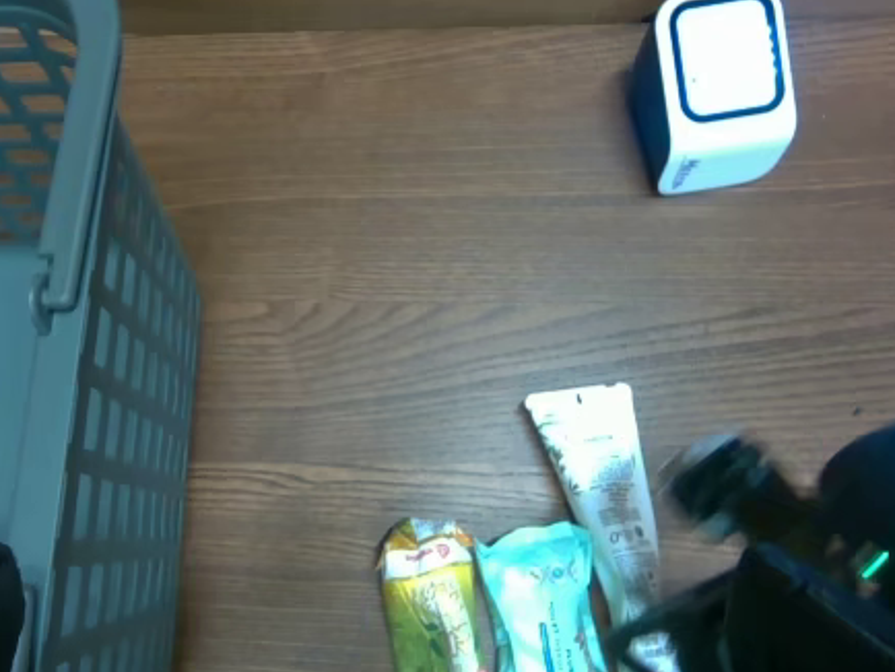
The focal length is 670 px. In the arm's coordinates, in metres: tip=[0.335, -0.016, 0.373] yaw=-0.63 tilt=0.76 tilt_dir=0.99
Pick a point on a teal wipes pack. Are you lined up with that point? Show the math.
Teal wipes pack: pixel (537, 561)
Where the gripper would land if it went straight down: (388, 560)
Gap right in the image ≈ 0.095 m
Gap up in the image ≈ 0.000 m
Image right, in the arm's axes = (cos(yaw), sin(yaw)) = (cos(-0.63), sin(-0.63)) = (0.808, -0.589)
Image up, in the arm's axes = (-sin(yaw), cos(yaw)) = (0.589, 0.808)
Move = gap right × image right + gap up × image up = 0.095 × (0.808, -0.589) + 0.000 × (0.589, 0.808) = (0.077, -0.056) m
Target = tip + move = (0.335, -0.016) + (0.077, -0.056) = (0.412, -0.072) m
Distance to move = √(0.077² + (-0.056)²) = 0.095 m
Lined up (within 0.02 m)? 0.095 ≥ 0.02, so no
